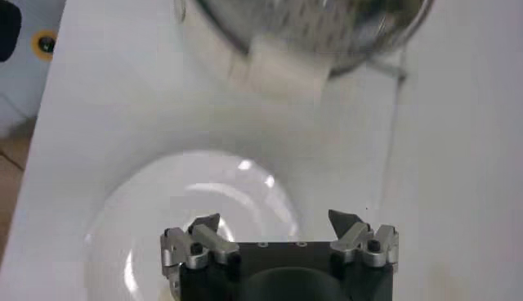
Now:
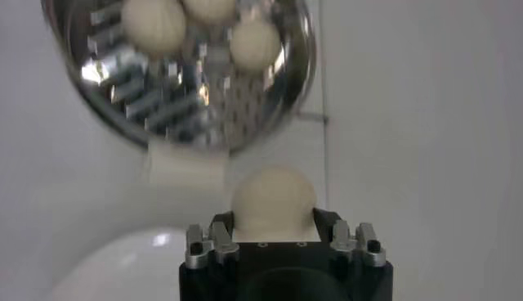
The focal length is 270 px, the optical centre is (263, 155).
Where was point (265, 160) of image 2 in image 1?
[333, 107]
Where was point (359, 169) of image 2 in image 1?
[437, 131]
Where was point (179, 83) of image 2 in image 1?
out of view
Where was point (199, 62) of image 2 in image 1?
out of view
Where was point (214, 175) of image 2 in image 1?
[314, 88]
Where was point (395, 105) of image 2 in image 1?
[502, 60]
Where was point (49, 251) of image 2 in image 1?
[117, 155]
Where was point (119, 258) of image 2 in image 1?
[182, 175]
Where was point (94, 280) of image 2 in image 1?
[156, 192]
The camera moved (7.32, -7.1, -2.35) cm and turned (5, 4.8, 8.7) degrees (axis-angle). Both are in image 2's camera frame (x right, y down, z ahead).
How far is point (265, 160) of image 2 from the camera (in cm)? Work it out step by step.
Match in image 1: (333, 107)
Lens distortion: small
Without the rotation = (333, 107) rotated by (-5, -4.8, -8.7) degrees = (303, 124)
Parallax in x = 303 - 265 = 38 px
Pixels from centre = 303 - 263 = 40 px
Depth = (focal length · move right - pixels from centre · move ahead) / parallax = (270 · 7.32 - 40 · (-2.35)) / 38 = (1976.4 - (-94)) / 38 = 2070.4 / 38 = 54.5 cm
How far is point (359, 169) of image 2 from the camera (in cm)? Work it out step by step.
Match in image 1: (437, 131)
Lens distortion: small
Without the rotation = (437, 131) rotated by (-5, -4.8, -8.7) degrees = (402, 132)
Parallax in x = 402 - 359 = 43 px
Pixels from centre = 402 - 263 = 139 px
Depth = (focal length · move right - pixels from centre · move ahead) / parallax = (270 · 7.32 - 139 · (-2.35)) / 43 = (1976.4 - (-326.65)) / 43 = 2303.05 / 43 = 53.6 cm
